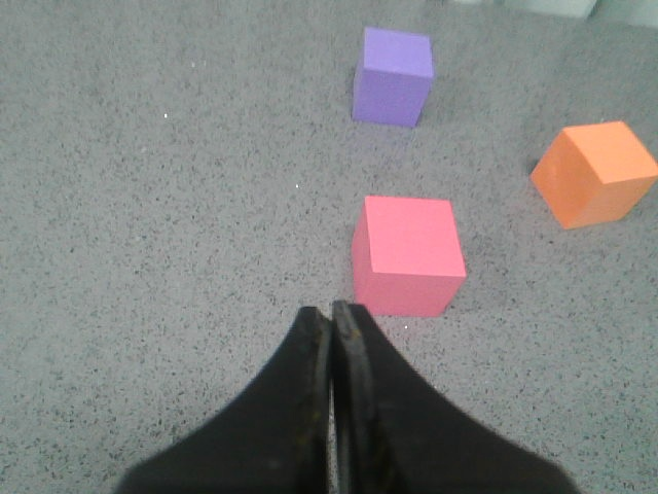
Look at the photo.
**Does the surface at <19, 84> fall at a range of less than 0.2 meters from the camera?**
No.

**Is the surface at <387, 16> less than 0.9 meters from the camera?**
Yes.

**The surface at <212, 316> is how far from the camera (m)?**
0.340 meters.

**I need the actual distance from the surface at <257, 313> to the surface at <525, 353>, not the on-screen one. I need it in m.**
0.189 meters.

